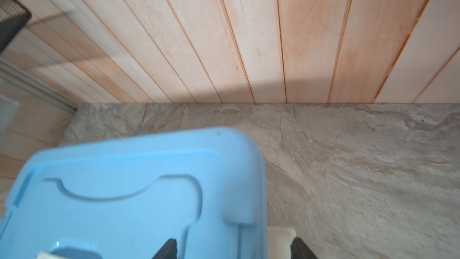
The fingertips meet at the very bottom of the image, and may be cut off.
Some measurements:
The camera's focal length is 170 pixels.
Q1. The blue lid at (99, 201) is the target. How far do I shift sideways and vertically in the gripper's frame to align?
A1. 12.5 centimeters to the left, then 2.9 centimeters down

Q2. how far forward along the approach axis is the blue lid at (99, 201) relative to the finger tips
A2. 6.6 centimeters

